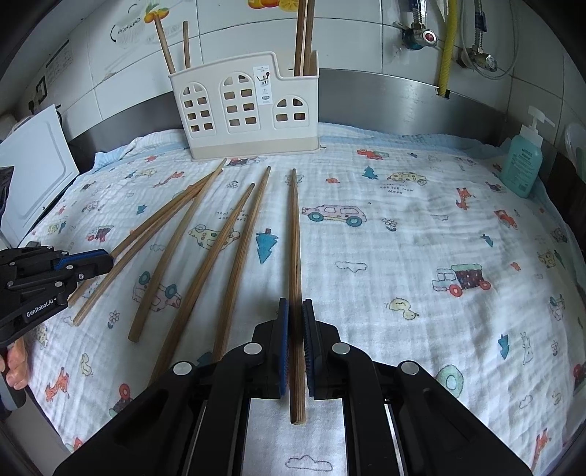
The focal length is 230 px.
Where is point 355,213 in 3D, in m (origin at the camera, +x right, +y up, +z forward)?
(0.055, 0.031, 0.191)

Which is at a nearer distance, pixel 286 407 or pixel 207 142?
pixel 286 407

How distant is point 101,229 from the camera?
20.7cm

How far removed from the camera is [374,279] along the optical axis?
0.473 feet

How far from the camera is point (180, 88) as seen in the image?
0.211 m

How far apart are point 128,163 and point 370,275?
18.90 inches

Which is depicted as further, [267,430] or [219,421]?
[267,430]

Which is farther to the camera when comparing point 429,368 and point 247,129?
point 247,129

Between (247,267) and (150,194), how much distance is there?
192mm

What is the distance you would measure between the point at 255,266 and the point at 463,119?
477 millimetres

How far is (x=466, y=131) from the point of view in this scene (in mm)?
312

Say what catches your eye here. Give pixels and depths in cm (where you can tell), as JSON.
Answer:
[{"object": "teal soap bottle", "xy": [522, 165]}, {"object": "white board", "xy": [33, 176]}, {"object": "holder", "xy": [245, 106], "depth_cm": 23.4}]

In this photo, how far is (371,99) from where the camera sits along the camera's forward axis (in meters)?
0.313

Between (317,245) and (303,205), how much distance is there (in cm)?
5.1

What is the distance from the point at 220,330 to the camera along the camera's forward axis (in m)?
0.122

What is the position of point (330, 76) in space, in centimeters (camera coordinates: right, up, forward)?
(6.4, 29.0, 29.4)

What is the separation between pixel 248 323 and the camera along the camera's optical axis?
5.02 inches

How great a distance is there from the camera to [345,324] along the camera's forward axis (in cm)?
12.4
